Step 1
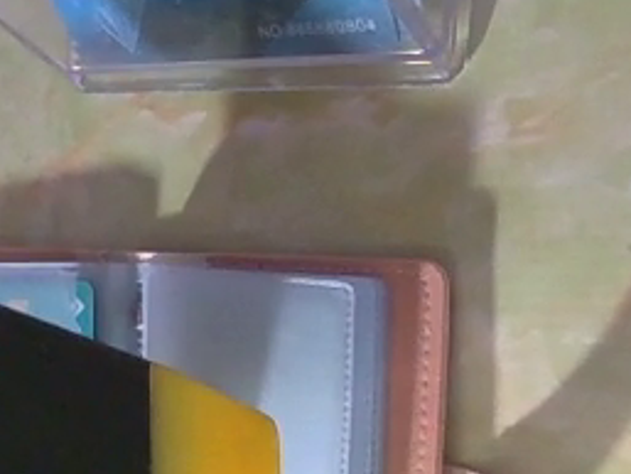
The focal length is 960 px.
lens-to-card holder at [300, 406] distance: 198 millimetres.
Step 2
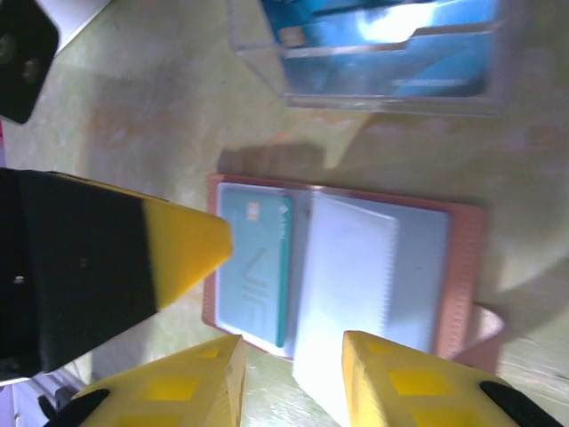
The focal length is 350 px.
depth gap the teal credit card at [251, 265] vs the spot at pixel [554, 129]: 80 millimetres.
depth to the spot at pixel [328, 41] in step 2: 143 millimetres.
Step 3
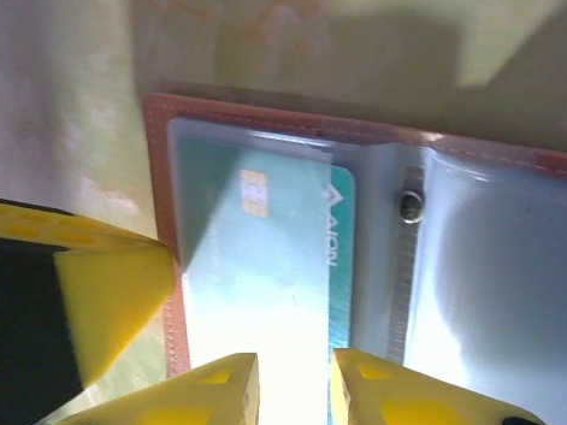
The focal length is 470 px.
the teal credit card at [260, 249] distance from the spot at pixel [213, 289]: 26 millimetres.
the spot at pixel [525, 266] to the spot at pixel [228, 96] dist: 78 millimetres.
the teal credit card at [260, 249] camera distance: 114 millimetres.
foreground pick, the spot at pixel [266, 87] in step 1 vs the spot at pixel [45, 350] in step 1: The spot at pixel [45, 350] in step 1.
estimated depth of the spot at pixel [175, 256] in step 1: 225 millimetres.
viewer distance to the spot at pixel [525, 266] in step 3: 85 millimetres.
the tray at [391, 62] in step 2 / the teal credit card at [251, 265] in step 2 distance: 129 millimetres.
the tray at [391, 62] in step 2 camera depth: 135 millimetres.
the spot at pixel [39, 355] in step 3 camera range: 109 millimetres.
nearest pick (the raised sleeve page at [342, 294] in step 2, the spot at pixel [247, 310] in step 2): The raised sleeve page at [342, 294] in step 2.
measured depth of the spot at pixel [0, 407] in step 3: 107 millimetres.
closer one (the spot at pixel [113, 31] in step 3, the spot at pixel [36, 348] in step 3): The spot at pixel [36, 348] in step 3.
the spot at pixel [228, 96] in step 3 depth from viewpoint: 119 millimetres.
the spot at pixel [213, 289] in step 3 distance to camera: 133 millimetres.
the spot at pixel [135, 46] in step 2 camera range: 267 millimetres.
